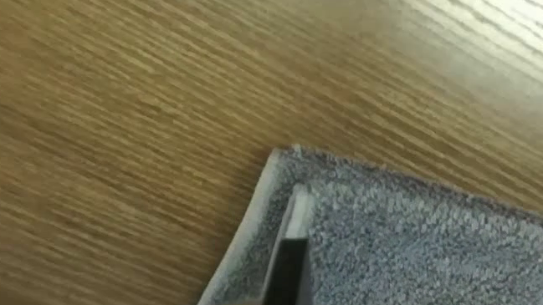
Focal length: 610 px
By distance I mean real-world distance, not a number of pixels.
distance from the spot at pixel x=481, y=171 to the spot at pixel x=208, y=221 is roughly 13 centimeters
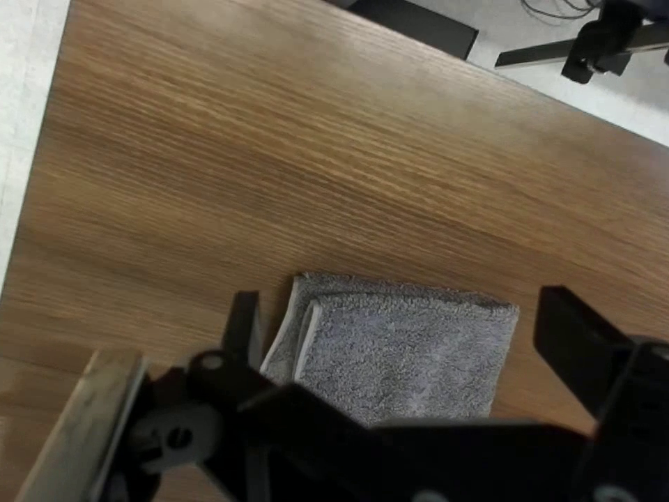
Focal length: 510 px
distance from the spot at pixel x=514, y=146 to the spot at pixel x=389, y=123 is roughly 10 centimeters
